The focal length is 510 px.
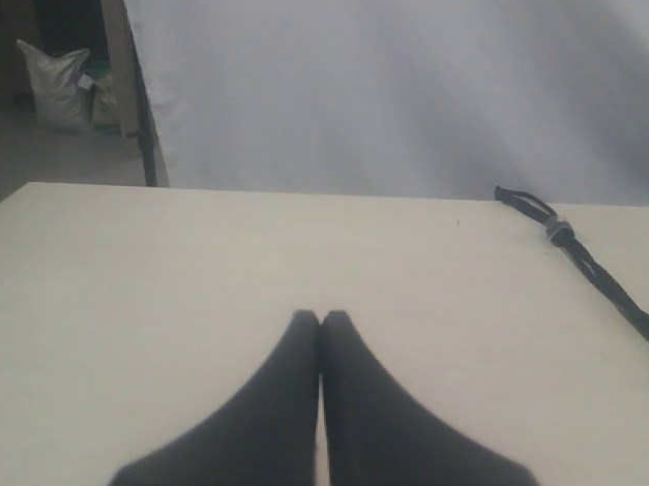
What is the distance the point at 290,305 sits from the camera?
1.506 ft

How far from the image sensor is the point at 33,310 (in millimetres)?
438

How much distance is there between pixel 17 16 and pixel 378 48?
122.83 inches

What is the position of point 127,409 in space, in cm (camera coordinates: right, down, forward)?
(-13.2, 11.2, 35.0)

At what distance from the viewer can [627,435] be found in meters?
0.356

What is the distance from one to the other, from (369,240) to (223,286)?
179 millimetres

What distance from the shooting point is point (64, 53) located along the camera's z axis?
3.116 metres

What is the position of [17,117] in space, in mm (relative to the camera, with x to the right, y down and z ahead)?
(-1950, -800, 3239)

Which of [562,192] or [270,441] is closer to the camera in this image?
[270,441]

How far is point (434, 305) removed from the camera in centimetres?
47.3

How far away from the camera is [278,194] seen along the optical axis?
26.36 inches

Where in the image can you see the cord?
(526, 200)

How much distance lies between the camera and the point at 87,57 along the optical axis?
309.8 cm

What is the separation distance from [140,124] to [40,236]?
48.0 centimetres

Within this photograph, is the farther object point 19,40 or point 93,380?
point 19,40

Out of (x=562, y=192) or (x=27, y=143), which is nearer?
(x=562, y=192)

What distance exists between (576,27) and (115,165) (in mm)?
2341

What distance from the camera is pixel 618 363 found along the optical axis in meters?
0.421
